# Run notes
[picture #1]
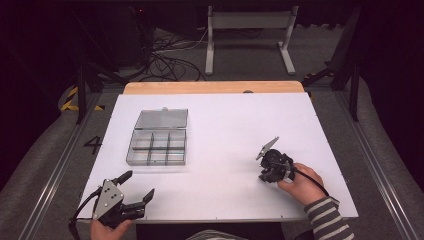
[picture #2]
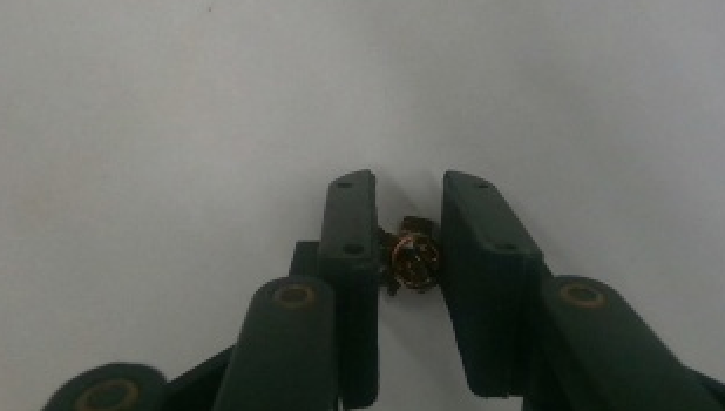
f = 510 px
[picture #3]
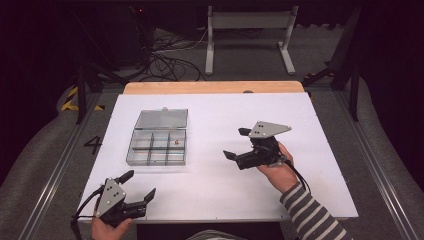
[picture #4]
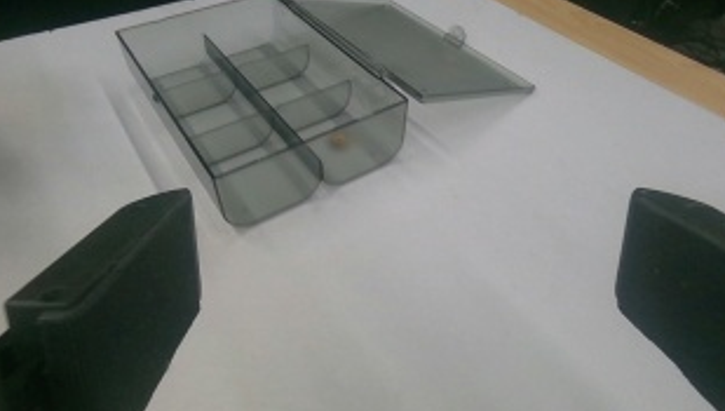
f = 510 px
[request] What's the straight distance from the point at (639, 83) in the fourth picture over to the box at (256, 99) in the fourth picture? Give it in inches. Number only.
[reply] 11.6
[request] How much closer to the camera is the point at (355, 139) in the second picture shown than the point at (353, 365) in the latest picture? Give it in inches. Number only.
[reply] 4.9
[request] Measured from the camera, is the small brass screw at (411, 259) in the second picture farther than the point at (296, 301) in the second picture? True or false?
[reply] true
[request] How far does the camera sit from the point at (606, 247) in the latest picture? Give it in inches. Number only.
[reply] 11.3
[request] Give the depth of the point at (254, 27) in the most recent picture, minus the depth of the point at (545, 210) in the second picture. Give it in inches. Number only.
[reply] 11.8
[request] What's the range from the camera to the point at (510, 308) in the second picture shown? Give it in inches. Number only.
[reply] 2.9
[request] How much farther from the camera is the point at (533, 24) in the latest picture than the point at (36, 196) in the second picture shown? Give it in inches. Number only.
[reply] 13.9
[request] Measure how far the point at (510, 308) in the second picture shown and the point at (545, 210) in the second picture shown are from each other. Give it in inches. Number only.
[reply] 1.8
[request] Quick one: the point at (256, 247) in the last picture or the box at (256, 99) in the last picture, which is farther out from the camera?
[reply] box at (256, 99) in the last picture
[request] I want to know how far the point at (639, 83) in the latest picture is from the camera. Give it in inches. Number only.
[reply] 15.6
